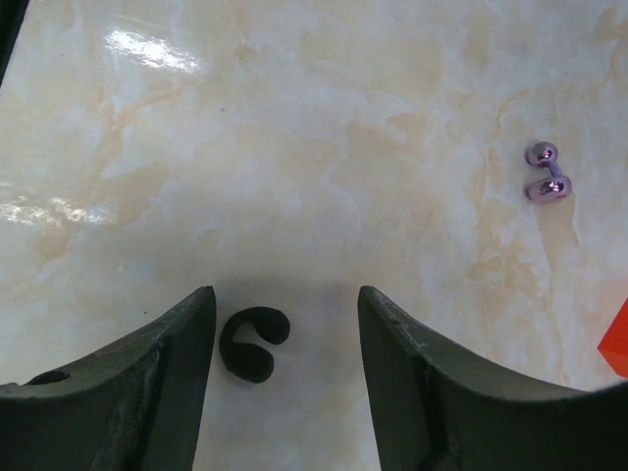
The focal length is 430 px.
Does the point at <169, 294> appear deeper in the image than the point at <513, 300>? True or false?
false
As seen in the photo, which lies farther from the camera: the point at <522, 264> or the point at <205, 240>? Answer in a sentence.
The point at <522, 264> is further away.
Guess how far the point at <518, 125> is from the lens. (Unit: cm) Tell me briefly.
Looks like 21cm.
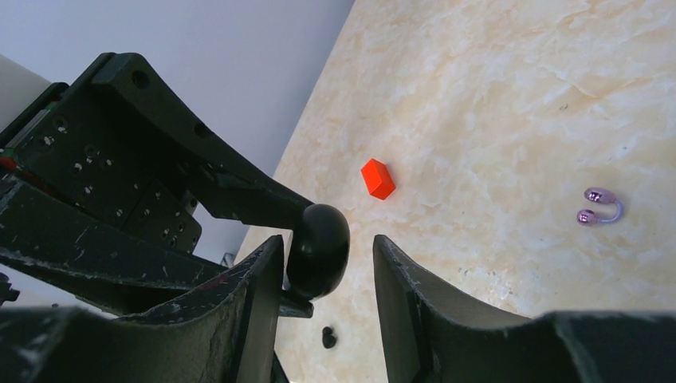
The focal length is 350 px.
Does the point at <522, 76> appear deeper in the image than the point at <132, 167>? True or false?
true
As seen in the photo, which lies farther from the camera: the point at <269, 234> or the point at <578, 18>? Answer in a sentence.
The point at <269, 234> is further away.
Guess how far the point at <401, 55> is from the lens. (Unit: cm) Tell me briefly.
Looks like 54cm.
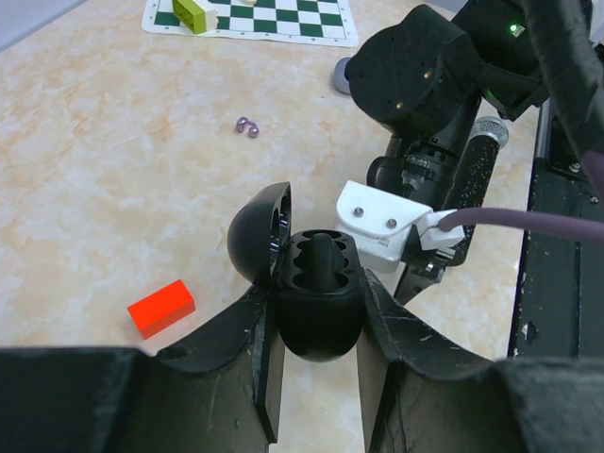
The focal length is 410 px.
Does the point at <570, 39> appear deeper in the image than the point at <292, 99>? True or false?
false
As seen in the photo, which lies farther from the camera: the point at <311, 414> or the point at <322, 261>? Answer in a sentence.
The point at <311, 414> is further away.
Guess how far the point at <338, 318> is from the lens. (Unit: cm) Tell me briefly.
Looks like 10cm.
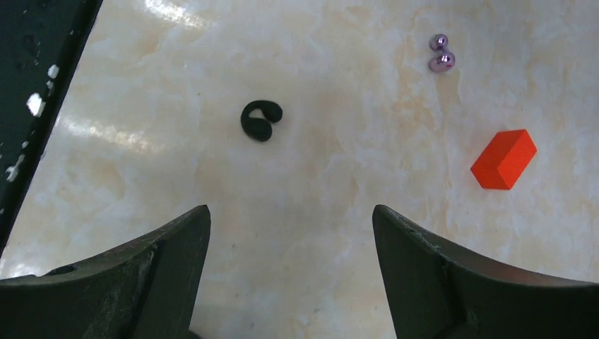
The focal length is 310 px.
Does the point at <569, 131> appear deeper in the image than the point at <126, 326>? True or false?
true
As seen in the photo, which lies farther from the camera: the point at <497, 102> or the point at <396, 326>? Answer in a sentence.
The point at <497, 102> is further away.
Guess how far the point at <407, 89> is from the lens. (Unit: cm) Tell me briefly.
Looks like 24cm.
